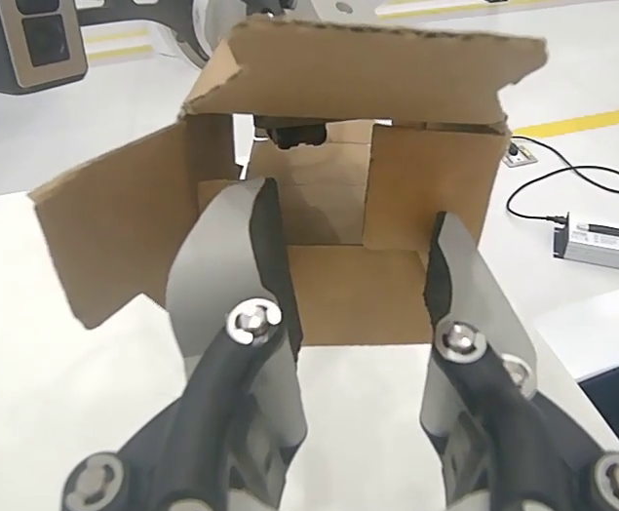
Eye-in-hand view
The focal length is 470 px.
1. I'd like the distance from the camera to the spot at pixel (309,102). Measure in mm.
99
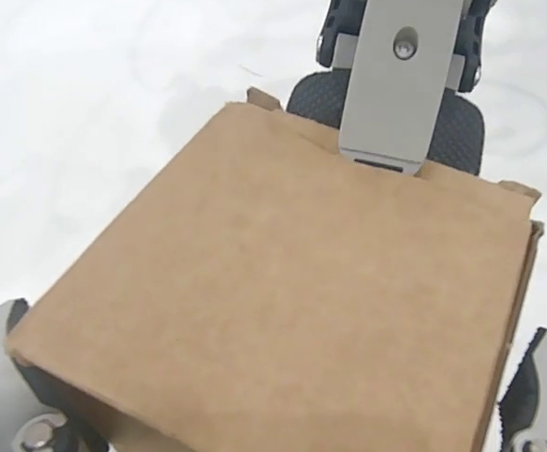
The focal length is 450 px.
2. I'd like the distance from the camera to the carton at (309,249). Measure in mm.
95
